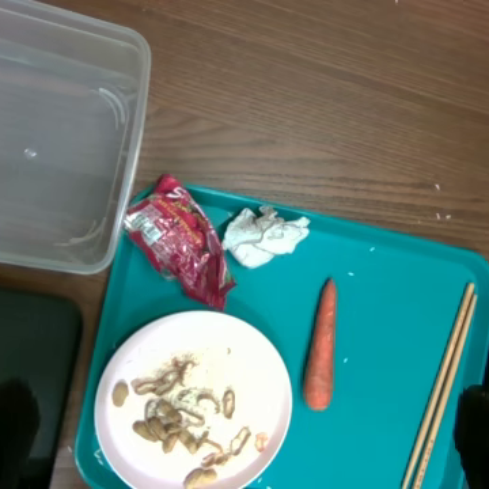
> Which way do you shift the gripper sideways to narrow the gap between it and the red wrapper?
Left
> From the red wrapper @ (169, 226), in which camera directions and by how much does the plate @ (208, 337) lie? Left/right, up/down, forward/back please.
34 millimetres to the right, 107 millimetres down, 23 millimetres forward
